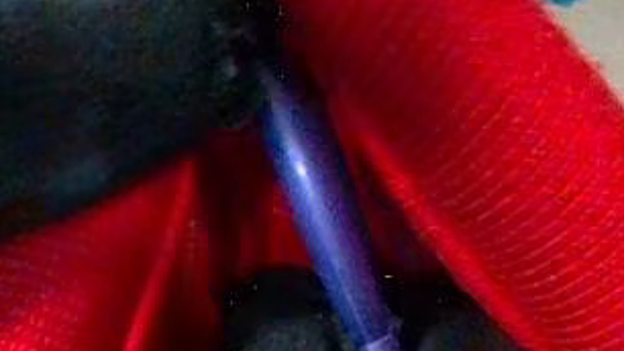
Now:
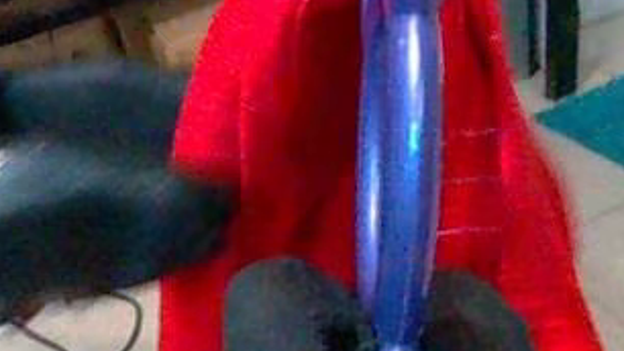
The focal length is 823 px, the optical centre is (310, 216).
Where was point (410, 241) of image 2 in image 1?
moved
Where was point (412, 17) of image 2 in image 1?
moved
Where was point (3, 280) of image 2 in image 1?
moved
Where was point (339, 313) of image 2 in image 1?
on the gripper
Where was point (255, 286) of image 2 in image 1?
on the gripper
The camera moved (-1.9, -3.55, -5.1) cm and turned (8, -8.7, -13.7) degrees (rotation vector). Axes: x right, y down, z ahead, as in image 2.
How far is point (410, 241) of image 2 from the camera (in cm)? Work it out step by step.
Match in image 1: it moved, so can't triangulate
Depth ≈ 7.8 cm
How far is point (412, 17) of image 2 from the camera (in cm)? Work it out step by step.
Match in image 1: it moved, so can't triangulate
Depth ≈ 7.9 cm
